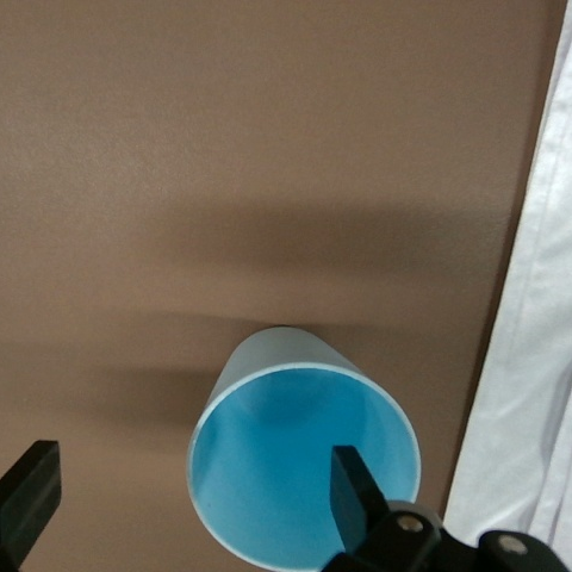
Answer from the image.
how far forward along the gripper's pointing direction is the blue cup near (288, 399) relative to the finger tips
~6.9cm.
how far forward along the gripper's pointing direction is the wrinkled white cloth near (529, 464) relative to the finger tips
~6.7cm.
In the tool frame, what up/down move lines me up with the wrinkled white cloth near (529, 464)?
3.2cm down.
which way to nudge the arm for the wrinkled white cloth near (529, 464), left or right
Right.
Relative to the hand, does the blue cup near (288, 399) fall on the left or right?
Right.
